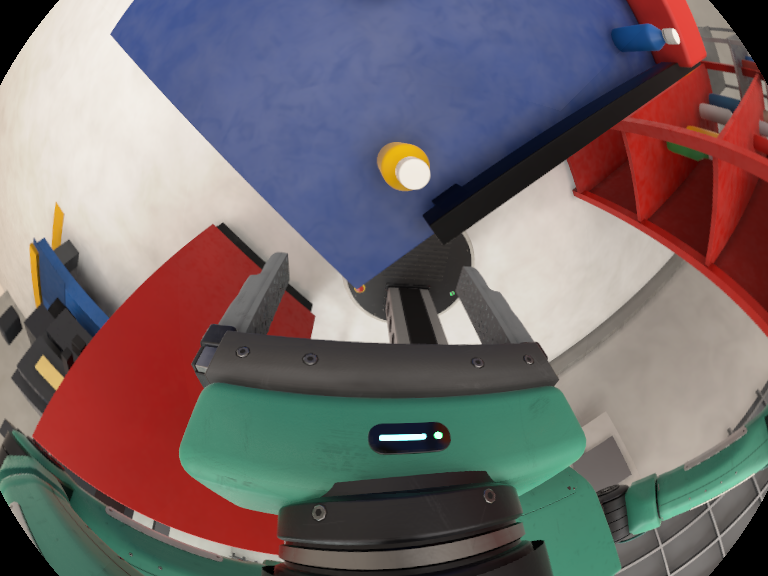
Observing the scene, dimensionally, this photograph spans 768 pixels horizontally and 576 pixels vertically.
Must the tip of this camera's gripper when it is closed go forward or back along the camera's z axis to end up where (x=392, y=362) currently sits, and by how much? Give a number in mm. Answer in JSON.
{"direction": "back", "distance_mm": 91}

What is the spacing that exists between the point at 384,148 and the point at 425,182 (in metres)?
0.093

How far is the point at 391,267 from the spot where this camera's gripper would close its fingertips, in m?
0.910

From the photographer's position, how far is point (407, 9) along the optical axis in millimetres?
172

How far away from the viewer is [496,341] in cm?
11.7

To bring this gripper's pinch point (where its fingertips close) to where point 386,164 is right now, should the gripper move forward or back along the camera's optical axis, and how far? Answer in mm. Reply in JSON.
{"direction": "forward", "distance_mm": 40}

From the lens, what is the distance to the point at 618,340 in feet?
5.421

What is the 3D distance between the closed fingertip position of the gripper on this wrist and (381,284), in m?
0.949

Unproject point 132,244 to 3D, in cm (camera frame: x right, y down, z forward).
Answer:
(-163.1, -28.2, 112.3)

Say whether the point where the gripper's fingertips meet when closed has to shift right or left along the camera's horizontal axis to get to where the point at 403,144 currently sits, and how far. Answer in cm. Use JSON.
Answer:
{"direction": "right", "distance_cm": 2.2}

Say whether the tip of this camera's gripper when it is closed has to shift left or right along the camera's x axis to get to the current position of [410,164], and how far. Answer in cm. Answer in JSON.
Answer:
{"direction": "right", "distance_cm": 2.4}

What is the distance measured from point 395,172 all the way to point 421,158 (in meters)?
0.026

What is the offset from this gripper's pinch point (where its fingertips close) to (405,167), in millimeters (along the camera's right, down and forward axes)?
(20, -77, 10)

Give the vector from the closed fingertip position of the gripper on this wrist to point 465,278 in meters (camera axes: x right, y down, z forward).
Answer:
(0.056, 0.004, -0.004)

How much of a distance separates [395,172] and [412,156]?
2.0cm

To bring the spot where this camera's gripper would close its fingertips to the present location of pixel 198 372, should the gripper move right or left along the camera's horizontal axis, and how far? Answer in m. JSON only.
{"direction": "left", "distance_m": 0.059}

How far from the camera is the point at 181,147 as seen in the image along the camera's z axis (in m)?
0.902

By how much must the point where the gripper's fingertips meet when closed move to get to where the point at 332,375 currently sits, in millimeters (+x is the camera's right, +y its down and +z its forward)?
(-9, 33, -98)

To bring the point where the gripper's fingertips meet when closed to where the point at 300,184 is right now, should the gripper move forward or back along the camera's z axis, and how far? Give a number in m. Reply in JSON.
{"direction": "forward", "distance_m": 0.119}

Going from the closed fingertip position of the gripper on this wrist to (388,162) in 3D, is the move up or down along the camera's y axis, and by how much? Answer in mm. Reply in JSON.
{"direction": "up", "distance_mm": 96}
